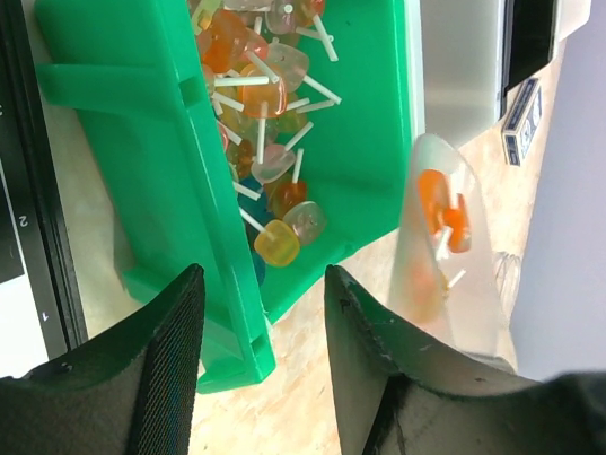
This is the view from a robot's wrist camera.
Query: Which object, the green bin at (163, 169) or the surface at (260, 117), has more distance to the camera?
(A) the surface at (260, 117) (B) the green bin at (163, 169)
Result: (A) the surface at (260, 117)
Query: How far is the surface at (590, 400) from me, looking through this camera?
(A) 76 millimetres (B) 164 millimetres (C) 353 millimetres (D) 36 millimetres
Result: (D) 36 millimetres
Query: How far does the camera sit from the surface at (580, 167)?
(A) 828 millimetres (B) 1182 millimetres (C) 580 millimetres (D) 406 millimetres
Result: (A) 828 millimetres
